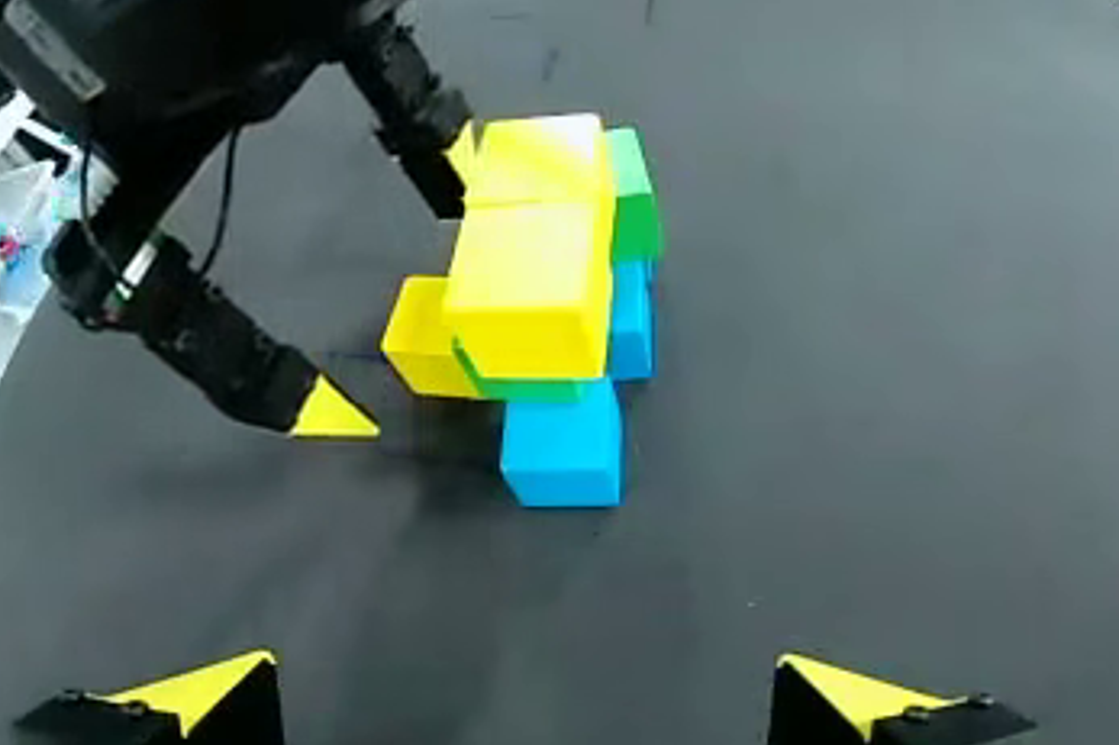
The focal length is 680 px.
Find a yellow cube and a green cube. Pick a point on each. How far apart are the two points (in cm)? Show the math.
Yellow cube: pixel (414, 340), depth: about 21.8 cm
Green cube: pixel (636, 224), depth: about 19.5 cm
Difference in the image plane: about 7.6 cm
Depth difference = 21.8 - 19.5 = 2.3 cm
Total distance = sqrt(difference in the image plane^2 + depth difference^2) = sqrt(7.6^2 + 2.3^2) = 7.9 cm
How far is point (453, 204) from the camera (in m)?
0.24
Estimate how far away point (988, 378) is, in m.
0.19
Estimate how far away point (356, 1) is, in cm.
8.9
